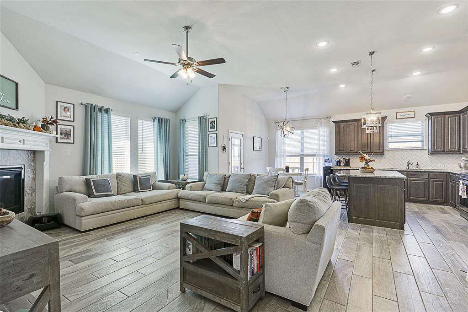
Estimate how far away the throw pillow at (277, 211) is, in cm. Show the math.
Endpoints: (258, 222), (295, 199)
Real size ≈ 42.1 cm
Apparent size = √((295 − 258)² + (222 − 199)²) = 44 px
Focal length ≈ 230 px
Depth = focal length × real size / apparent size = 230 × 42.1 / 44 = 220.1 cm
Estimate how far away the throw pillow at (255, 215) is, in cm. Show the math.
Endpoints: (256, 208), (252, 221)
Real size ≈ 14.5 cm
Apparent size = √((256 − 252)² + (221 − 208)²) = 14 px
Depth = focal length × real size / apparent size = 230 × 14.5 / 14 = 238.2 cm
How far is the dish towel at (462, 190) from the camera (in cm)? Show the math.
Endpoints: (463, 180), (463, 198)
Real size ≈ 35.6 cm
Apparent size = 198 − 180 = 18 px
Depth = focal length × real size / apparent size = 230 × 35.6 / 18 = 454.9 cm
